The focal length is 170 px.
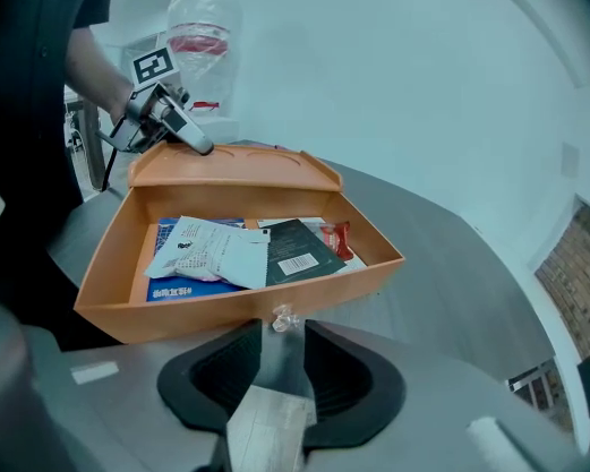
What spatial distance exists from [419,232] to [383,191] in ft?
0.735

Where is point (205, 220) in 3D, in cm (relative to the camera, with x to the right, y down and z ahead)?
(-9.2, -1.7, 16.3)

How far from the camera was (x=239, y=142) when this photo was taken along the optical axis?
0.639 meters

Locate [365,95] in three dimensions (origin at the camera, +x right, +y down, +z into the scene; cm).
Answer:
(27.5, -54.3, 53.4)

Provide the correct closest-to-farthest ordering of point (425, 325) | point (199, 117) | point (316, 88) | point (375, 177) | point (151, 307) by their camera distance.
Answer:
1. point (151, 307)
2. point (425, 325)
3. point (199, 117)
4. point (316, 88)
5. point (375, 177)

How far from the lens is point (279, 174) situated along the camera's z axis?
193 mm

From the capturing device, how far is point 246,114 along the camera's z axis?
63.8cm

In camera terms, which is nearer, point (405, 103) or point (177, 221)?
point (177, 221)

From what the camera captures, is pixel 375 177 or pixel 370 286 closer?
pixel 370 286

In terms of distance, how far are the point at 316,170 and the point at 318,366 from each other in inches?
9.26

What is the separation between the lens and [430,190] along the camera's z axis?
2.276 feet

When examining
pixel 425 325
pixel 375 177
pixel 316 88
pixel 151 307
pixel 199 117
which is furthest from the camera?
pixel 375 177

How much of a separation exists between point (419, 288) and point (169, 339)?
274mm

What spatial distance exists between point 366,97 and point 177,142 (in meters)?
0.686

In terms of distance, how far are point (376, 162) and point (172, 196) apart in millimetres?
771

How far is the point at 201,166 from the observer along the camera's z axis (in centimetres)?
16.8

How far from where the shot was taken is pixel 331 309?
14.1 centimetres

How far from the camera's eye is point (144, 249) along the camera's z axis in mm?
139

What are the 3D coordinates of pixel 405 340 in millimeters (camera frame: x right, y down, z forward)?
(105, 97, 130)

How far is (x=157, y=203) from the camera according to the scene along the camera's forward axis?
0.147 metres

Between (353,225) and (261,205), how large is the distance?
0.114 m

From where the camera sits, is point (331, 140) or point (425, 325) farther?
point (331, 140)

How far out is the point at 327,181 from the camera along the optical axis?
0.217m
